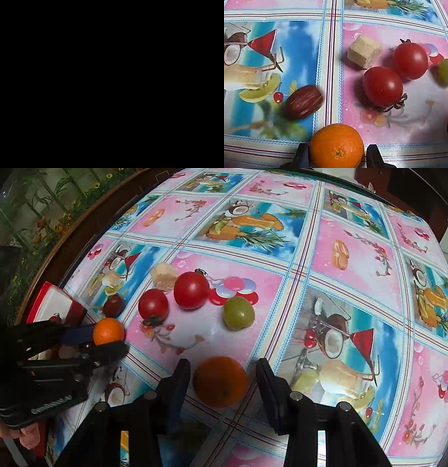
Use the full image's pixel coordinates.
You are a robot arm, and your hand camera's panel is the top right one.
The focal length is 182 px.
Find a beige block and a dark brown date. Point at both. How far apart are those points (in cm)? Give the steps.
Beige block: pixel (364, 51), depth ≈ 13.4 cm
Dark brown date: pixel (304, 102), depth ≈ 12.4 cm
Gap in the image plane ≈ 5.8 cm
Depth gap = 13.4 - 12.4 = 1.0 cm
Distance = √(gap in the image plane² + depth gap²) = √(5.8² + 1.0²) = 5.9 cm
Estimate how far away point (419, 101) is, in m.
0.147
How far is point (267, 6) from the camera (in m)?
0.175
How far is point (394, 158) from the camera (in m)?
0.129
